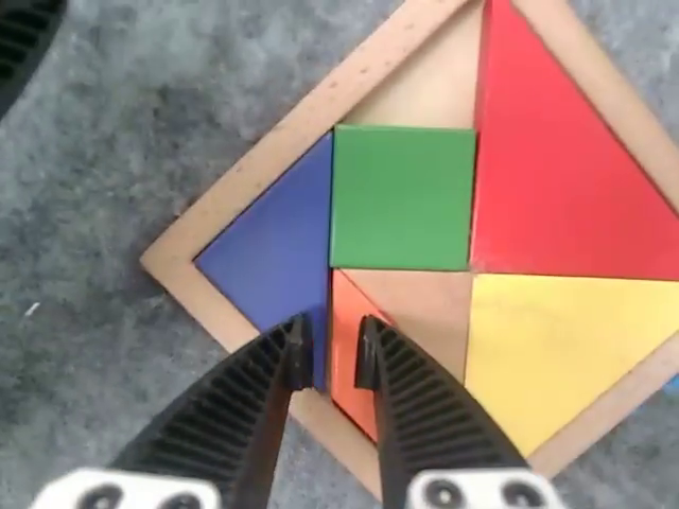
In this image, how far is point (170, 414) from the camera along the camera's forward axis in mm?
90

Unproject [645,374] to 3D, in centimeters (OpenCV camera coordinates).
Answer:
(8.4, 3.4, 13.1)

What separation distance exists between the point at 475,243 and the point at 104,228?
0.319ft

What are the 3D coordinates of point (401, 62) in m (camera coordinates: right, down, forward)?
(0.017, -0.048, 0.124)

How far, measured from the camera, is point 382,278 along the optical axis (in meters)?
0.126

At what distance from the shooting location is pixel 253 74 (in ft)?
0.410

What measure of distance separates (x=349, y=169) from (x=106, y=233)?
6.6cm

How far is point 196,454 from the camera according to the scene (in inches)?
3.23

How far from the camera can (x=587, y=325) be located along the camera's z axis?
0.128m

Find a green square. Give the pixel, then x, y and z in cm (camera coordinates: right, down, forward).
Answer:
(403, 195), at (1.8, -1.4, 12.4)

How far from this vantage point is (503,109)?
121 millimetres

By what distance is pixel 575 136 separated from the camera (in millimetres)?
122

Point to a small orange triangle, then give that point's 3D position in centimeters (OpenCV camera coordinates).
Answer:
(350,355), at (0.5, 2.9, 12.9)

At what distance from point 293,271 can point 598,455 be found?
0.106m

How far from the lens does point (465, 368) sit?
0.424 feet

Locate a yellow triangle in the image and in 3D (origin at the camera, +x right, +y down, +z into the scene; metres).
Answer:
(562, 339), at (0.061, 0.024, 0.129)

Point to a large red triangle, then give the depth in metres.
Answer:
(562,180), 0.123 metres

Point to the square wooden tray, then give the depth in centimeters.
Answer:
(245,180), 12.3 centimeters

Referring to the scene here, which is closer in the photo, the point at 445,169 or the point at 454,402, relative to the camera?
the point at 454,402

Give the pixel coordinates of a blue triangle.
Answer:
[281, 256]

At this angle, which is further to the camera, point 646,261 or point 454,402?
point 646,261

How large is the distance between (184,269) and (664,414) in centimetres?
14.4
